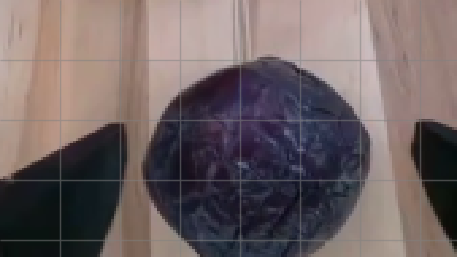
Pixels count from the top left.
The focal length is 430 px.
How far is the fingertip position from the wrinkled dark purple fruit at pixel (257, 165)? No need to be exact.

14 mm

